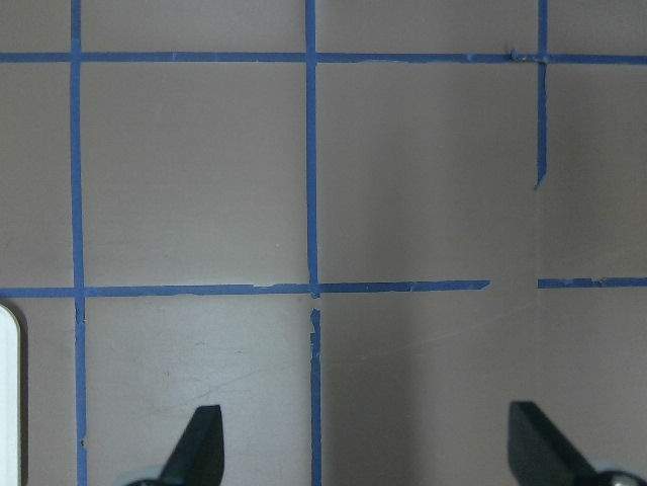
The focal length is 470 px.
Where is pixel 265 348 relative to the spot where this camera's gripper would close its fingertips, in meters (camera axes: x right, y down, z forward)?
(-0.076, 0.050, 0.328)

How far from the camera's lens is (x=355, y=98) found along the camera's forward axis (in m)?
0.489

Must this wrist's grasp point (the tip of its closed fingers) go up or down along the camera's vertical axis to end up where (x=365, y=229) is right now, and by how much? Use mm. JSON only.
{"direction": "up", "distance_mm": 74}

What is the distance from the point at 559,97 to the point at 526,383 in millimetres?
306

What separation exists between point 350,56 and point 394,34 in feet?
0.170

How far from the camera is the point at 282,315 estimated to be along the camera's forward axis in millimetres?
488

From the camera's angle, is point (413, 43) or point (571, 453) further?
point (413, 43)

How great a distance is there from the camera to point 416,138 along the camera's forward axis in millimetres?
493

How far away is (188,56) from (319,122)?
150 millimetres

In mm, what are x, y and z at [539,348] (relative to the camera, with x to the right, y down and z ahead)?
(227, 111, 500)

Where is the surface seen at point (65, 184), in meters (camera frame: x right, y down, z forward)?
(-0.266, -0.061, 0.477)

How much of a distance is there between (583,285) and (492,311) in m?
0.103

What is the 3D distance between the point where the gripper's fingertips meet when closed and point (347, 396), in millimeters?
347

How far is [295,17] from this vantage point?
1.594 ft

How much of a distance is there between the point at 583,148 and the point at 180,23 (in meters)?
0.443

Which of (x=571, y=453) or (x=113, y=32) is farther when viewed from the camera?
(x=113, y=32)

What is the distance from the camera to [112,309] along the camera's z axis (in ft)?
1.578

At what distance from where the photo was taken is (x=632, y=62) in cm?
50.1

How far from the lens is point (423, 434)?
496 millimetres

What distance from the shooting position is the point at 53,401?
1.572 ft

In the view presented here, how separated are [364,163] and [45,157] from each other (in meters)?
0.326

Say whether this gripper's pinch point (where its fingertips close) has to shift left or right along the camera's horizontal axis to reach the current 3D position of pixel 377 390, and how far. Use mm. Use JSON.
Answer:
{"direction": "right", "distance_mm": 41}

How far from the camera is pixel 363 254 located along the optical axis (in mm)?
491

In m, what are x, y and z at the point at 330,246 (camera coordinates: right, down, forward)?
(0.004, 0.002, 0.490)

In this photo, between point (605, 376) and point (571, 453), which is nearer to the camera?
point (571, 453)
